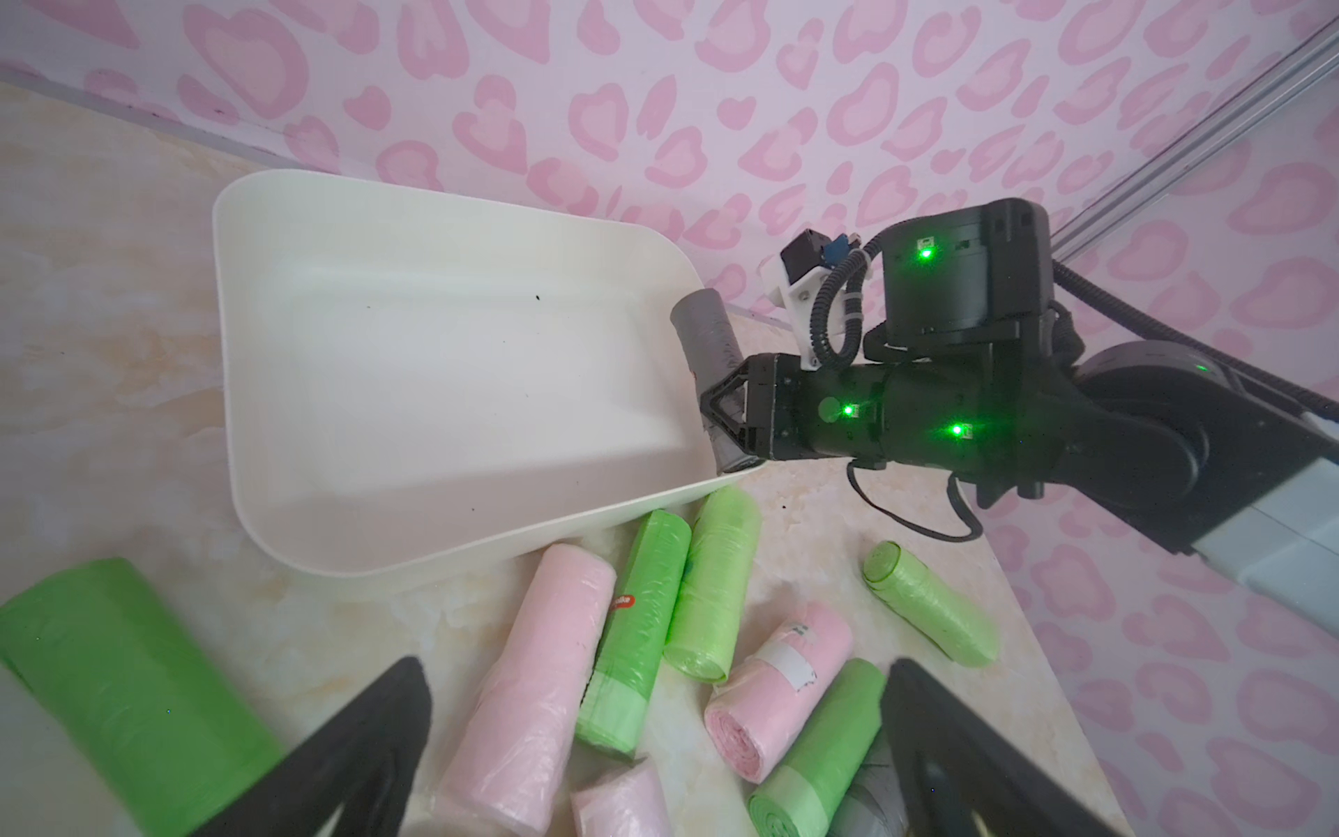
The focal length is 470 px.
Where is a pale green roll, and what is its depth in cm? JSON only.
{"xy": [704, 629], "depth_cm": 31.5}
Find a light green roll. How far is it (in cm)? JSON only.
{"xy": [913, 591], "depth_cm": 45.1}
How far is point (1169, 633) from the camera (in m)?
0.54
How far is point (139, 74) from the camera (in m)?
0.35
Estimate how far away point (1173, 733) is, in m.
0.52
